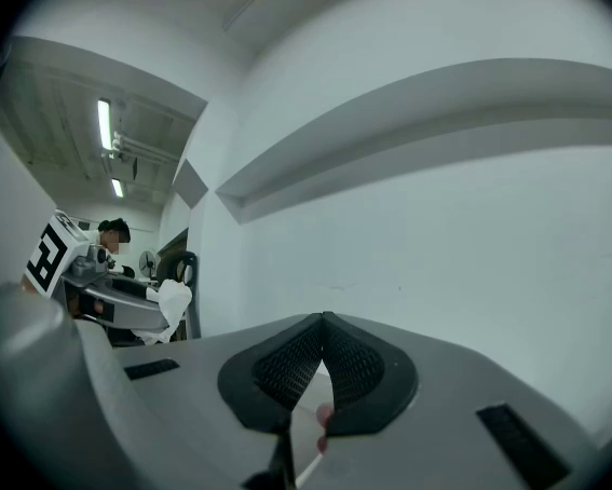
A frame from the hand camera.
1. How far back from the lens is the surface at [329, 302]? (in cm)
approximately 46.4cm
2. Can you tell how far the point @ [323, 320] is from the camera? (in cm)
approximately 10.2cm
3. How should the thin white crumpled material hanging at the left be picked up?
Pinch a loose fold gently.
4. Can you tell how far the surface at [463, 220] is from the camera? (in cm)
approximately 26.2cm
5. Is the surface at [317, 346] less than 4.8cm from the camera?
no
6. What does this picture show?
A wide-angle view past black gripper fingers towards a plain pale wall, with a person and some equipment in a room at the left.
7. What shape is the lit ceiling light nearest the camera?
It is a long, narrow rectangle.
